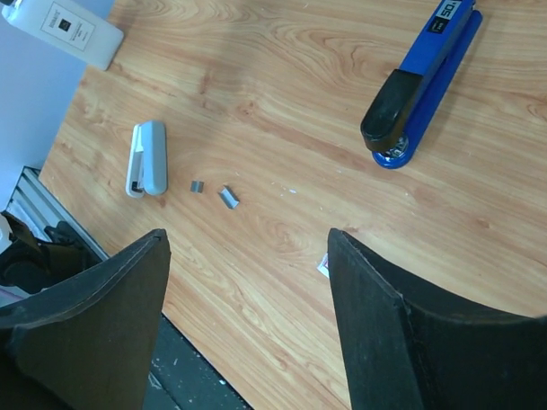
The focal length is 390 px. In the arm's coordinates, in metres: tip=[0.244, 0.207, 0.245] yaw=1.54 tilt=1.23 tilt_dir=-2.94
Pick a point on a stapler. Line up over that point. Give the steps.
Stapler: pixel (411, 93)
Spot straight below the gripper: (392, 273)
Gap right in the image ≈ 0.044 m
Gap up in the image ≈ 0.132 m
Image right, in the arm's axes = (cos(yaw), sin(yaw)) = (cos(1.54), sin(1.54)) = (0.031, 1.000)
Image up, in the arm's axes = (-sin(yaw), cos(yaw)) = (-1.000, 0.031)
Move = gap right · image right + gap up · image up = 0.044 · (0.031, 1.000) + 0.132 · (-1.000, 0.031) = (-0.131, 0.048) m
New position = tip + move = (0.244, 0.207) + (-0.131, 0.048) = (0.113, 0.255) m
Length of the move = √((-0.131)² + 0.048²) = 0.140 m
Lined up already (within 0.02 m)? 0.140 ≥ 0.02, so no
